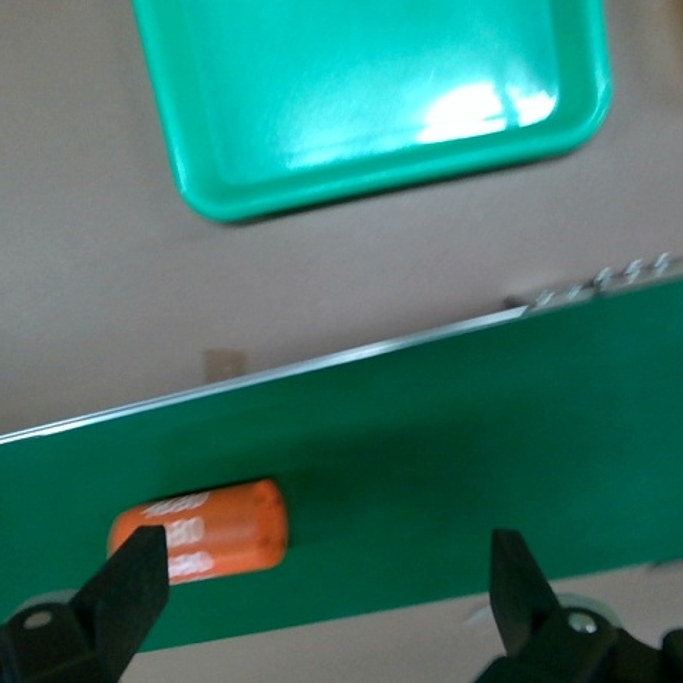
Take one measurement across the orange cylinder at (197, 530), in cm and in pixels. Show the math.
Real span ≈ 4.3 cm
Opposite edges: (190, 494), (206, 578)
Span in pixels = √((206 - 190)² + (578 - 494)²) = 86 px
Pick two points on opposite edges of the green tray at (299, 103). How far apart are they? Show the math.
Real span ≈ 25.3 cm
Opposite edges: (160, 110), (605, 110)
Span in pixels = 605 - 160 = 445 px
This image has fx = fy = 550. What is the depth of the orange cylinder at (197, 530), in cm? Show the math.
Depth = focal length × real span / span in pixels = 550 × 4.3 / 86 = 27.5 cm
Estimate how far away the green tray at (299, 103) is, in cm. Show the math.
Depth = focal length × real span / span in pixels = 550 × 25.3 / 445 = 31.3 cm
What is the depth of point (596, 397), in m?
0.282
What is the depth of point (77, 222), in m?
0.362
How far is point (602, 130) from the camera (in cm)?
32.1
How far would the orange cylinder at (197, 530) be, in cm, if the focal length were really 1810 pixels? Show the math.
Depth = focal length × real span / span in pixels = 1810 × 4.3 / 86 = 90.5 cm
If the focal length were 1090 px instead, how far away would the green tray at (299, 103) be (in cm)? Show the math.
Depth = focal length × real span / span in pixels = 1090 × 25.3 / 445 = 62.0 cm
